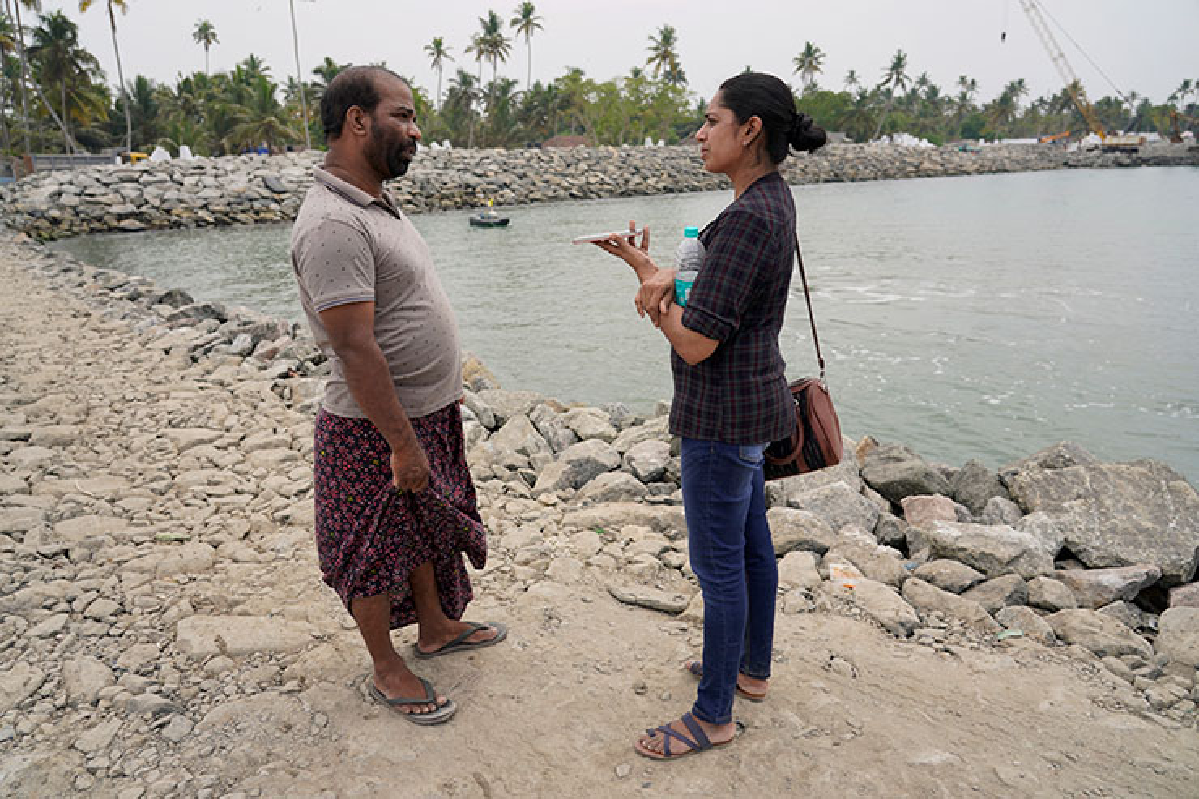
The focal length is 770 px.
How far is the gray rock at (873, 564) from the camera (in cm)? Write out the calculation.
Edge pixels: (833, 545), (909, 575)
Real size ≈ 37.1 cm
Size in pixels = √((909 - 833)² + (575 - 545)²) = 82 px
Depth = focal length · real size / size in pixels = 770 · 37.1 / 82 = 348.4 cm
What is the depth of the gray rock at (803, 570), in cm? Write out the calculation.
Edge pixels: (778, 579), (822, 579)
Real size ≈ 18.9 cm
Size in pixels = 822 - 778 = 44 px
Depth = focal length · real size / size in pixels = 770 · 18.9 / 44 = 330.7 cm
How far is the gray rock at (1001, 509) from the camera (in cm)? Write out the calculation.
Edge pixels: (980, 511), (1023, 515)
Real size ≈ 24.8 cm
Size in pixels = √((1023 - 980)² + (515 - 511)²) = 43 px
Depth = focal length · real size / size in pixels = 770 · 24.8 / 43 = 444.1 cm
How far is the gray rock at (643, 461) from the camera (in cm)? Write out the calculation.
Edge pixels: (621, 460), (671, 460)
Real size ≈ 29.7 cm
Size in pixels = 671 - 621 = 50 px
Depth = focal length · real size / size in pixels = 770 · 29.7 / 50 = 457.4 cm
